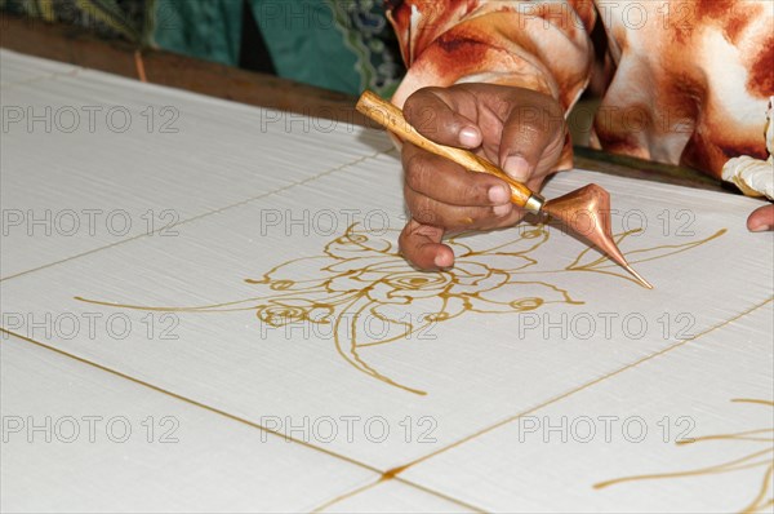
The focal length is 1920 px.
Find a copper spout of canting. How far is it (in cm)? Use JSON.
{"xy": [591, 221], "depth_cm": 88.5}
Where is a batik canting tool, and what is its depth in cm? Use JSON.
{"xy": [564, 207], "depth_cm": 88.5}
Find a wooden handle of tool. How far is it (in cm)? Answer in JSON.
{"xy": [421, 141], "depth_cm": 90.7}
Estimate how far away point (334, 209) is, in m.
0.997
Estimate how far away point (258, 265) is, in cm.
92.4
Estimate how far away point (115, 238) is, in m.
0.973
